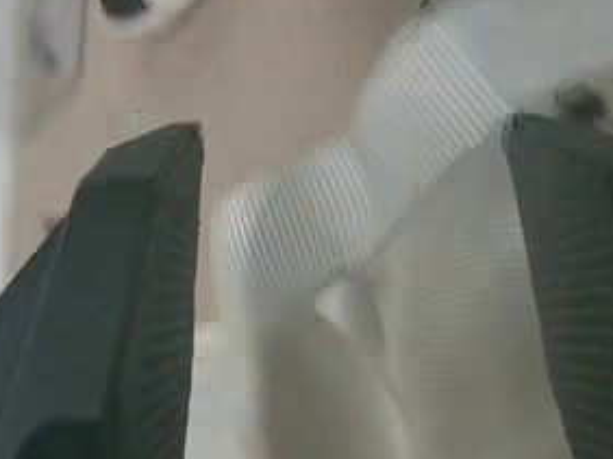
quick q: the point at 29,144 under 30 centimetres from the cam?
No.
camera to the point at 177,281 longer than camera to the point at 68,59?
No.
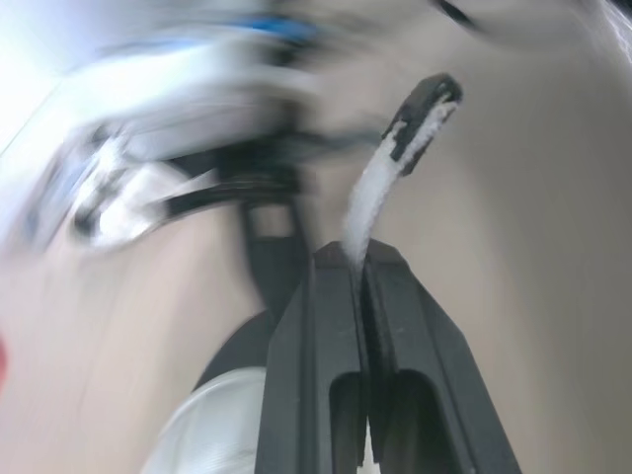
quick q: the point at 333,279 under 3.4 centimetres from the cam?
No.
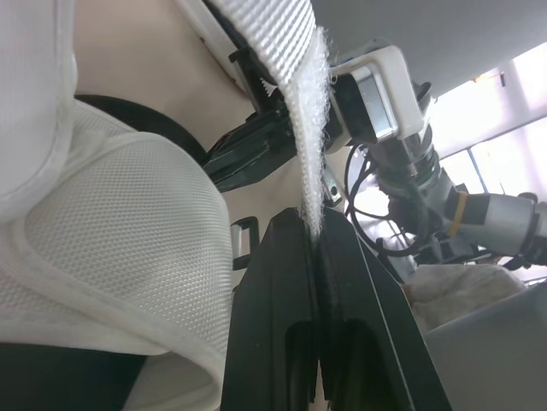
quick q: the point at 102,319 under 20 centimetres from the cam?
Yes.
